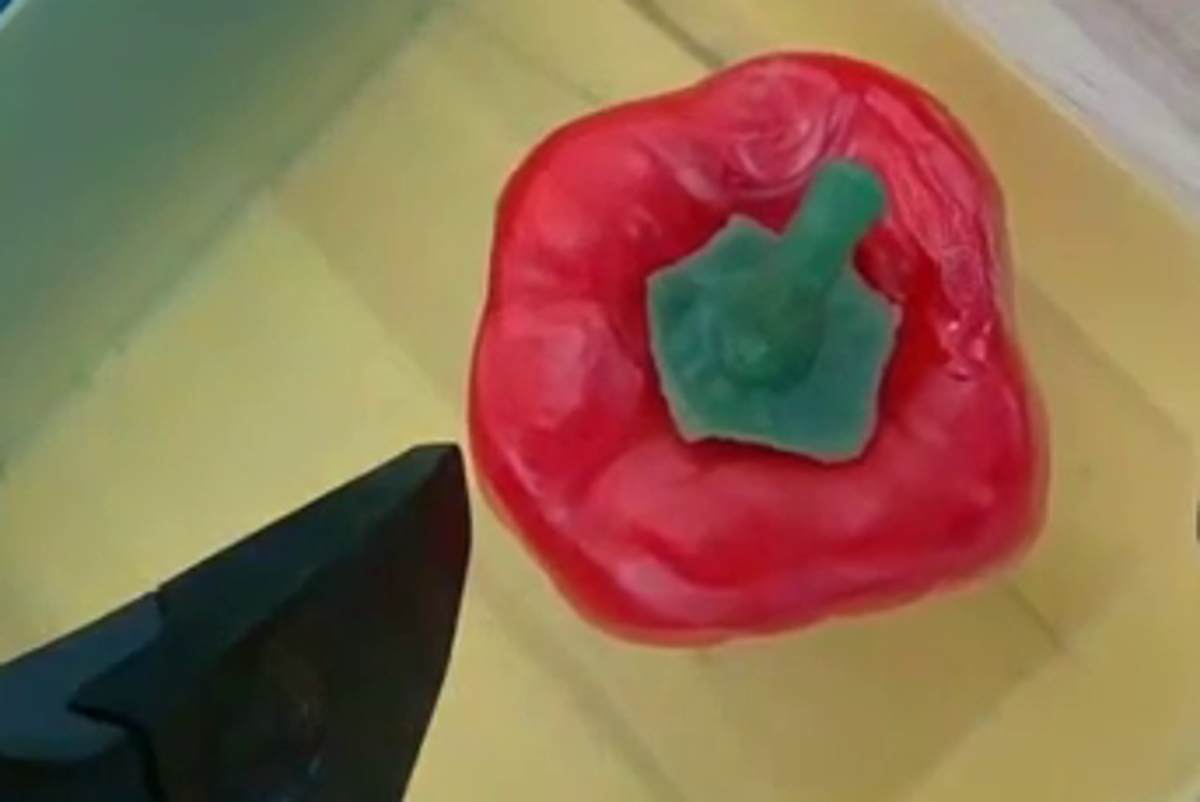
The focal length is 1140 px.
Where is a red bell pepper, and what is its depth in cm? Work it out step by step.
Location: (764, 351)
Edge pixels: (692, 88), (791, 629)
Size in the image = √((791 - 692)² + (629 - 88)²) = 550 px
Actual size ≈ 6.4 cm
Depth = focal length · actual size / size in the image = 1140 · 6.4 / 550 = 13.3 cm
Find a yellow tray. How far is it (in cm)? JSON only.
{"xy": [159, 509], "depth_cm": 22.3}
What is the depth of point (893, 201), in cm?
13.2
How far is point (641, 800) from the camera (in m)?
0.201
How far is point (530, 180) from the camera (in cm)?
13.7
